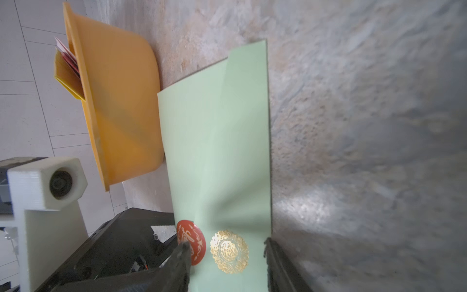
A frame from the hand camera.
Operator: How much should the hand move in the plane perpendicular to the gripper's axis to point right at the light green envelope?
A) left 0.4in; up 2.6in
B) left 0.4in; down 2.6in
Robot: A
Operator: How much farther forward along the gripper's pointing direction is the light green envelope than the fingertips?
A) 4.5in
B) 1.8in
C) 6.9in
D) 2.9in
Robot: B
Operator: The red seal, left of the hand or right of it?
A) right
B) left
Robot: B
